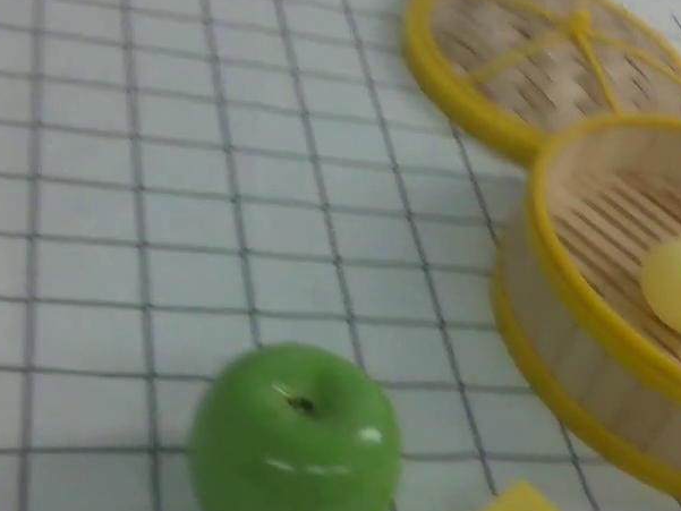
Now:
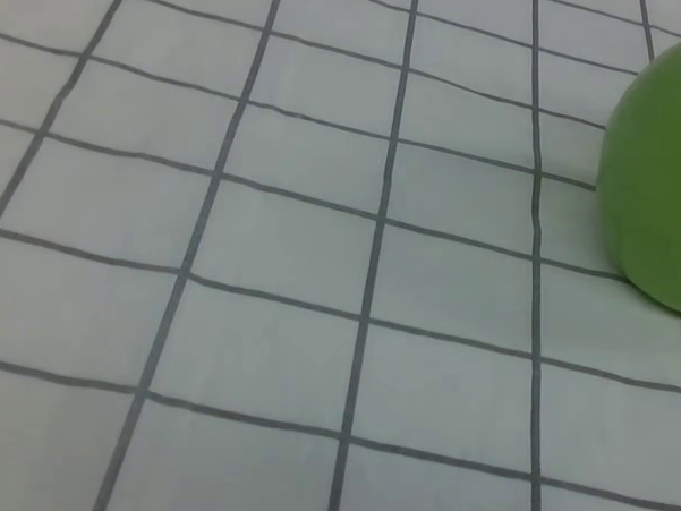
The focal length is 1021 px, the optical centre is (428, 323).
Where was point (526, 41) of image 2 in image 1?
[137, 303]
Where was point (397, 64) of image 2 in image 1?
[21, 366]
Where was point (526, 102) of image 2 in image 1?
[141, 371]
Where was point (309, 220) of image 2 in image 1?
out of view
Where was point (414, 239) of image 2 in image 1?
out of view
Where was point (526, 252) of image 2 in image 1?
out of view
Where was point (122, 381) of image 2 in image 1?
out of view
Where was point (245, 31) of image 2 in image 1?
out of view
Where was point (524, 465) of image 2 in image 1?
out of view
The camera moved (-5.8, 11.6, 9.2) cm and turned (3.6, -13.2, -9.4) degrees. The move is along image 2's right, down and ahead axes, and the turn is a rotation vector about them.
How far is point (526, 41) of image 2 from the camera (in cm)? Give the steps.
Same point in image 1: (137, 303)
Lens distortion: small
Corrected for the turn = (137, 303) rotated by (-3.6, 13.2, 9.4) degrees = (380, 340)
Disparity in y = 340 - 41 = 299 px
Pixels from centre = 340 - 323 = 17 px
Depth = (focal length × move down - pixels from centre × move ahead) / disparity = (1021 × 11.6 - 17 × 9.2) / 299 = (11843.6 - 156.4) / 299 = 11687.2 / 299 = 39.1 cm
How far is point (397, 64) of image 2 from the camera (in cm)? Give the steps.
Same point in image 1: (21, 366)
Lens distortion: small
Corrected for the turn = (21, 366) rotated by (-3.6, 13.2, 9.4) degrees = (267, 381)
Disparity in y = 381 - 64 = 317 px
Pixels from centre = 381 - 323 = 58 px
Depth = (focal length × move down - pixels from centre × move ahead) / disparity = (1021 × 11.6 - 58 × 9.2) / 317 = (11843.6 - 533.6) / 317 = 11310 / 317 = 35.7 cm
